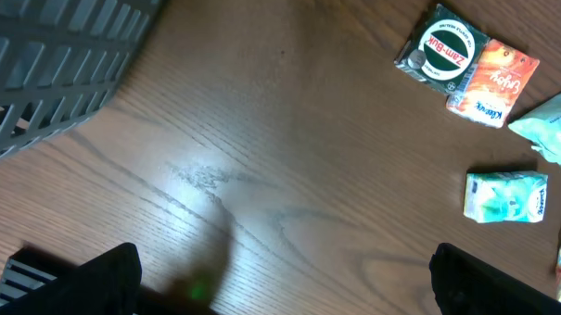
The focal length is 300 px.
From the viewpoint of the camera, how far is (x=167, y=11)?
29.3 centimetres

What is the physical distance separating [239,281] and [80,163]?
22.4cm

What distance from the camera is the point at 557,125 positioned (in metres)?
0.297

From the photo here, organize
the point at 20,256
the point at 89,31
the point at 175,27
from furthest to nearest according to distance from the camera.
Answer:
1. the point at 20,256
2. the point at 175,27
3. the point at 89,31

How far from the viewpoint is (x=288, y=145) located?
32.7cm

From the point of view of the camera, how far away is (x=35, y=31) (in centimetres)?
14.7

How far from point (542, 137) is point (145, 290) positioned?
0.476 meters

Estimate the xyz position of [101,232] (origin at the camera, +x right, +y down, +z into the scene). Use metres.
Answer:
(-0.205, 0.086, 0.345)

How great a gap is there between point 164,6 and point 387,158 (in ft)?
0.915

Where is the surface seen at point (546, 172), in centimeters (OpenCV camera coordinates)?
(30.8, 1.8, 34.2)

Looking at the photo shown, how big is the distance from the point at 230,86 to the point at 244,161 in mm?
81

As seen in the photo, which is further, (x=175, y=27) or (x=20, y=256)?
(x=20, y=256)

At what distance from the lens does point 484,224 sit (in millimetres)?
355

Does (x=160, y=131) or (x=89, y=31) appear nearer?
(x=89, y=31)

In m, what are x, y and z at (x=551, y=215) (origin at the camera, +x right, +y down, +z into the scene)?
(0.325, 0.069, 0.355)

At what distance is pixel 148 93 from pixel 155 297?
0.804 feet

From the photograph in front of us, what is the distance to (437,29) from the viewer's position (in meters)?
0.280

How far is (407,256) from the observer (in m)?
0.362

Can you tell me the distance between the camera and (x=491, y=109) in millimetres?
293

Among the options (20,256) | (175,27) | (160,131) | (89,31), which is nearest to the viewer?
(89,31)

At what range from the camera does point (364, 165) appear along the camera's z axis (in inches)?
13.17

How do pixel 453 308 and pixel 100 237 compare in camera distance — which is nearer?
pixel 453 308

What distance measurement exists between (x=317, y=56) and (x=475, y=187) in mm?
222
